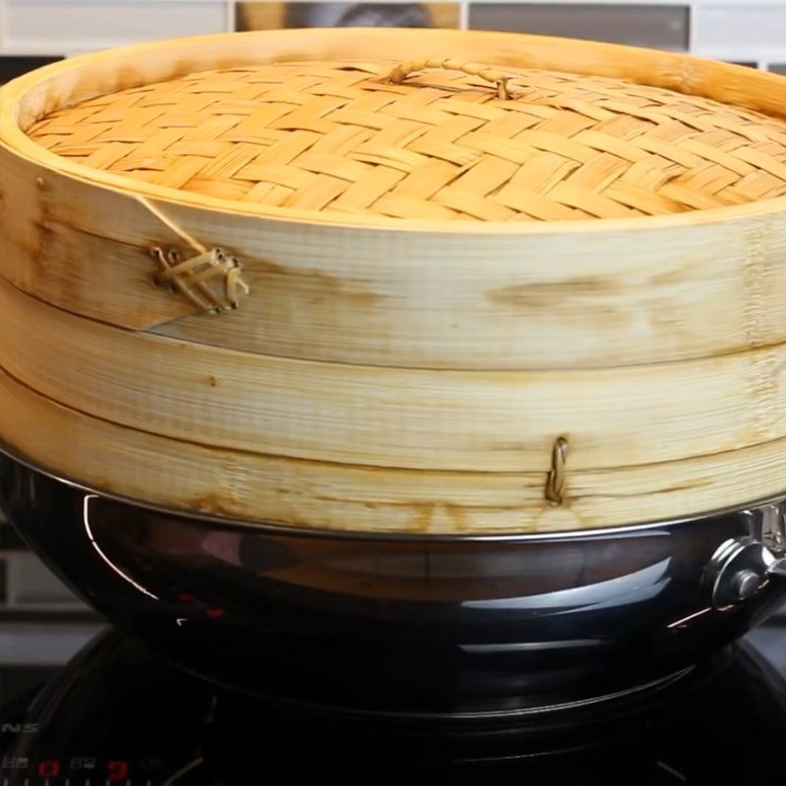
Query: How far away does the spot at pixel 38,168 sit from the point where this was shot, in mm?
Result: 655
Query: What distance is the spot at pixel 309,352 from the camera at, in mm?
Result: 626
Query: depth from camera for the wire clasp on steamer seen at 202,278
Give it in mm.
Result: 622
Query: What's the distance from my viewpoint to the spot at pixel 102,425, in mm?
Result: 668
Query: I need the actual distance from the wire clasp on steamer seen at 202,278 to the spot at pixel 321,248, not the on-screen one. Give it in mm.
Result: 38
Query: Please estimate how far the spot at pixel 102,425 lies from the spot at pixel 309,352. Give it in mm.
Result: 82
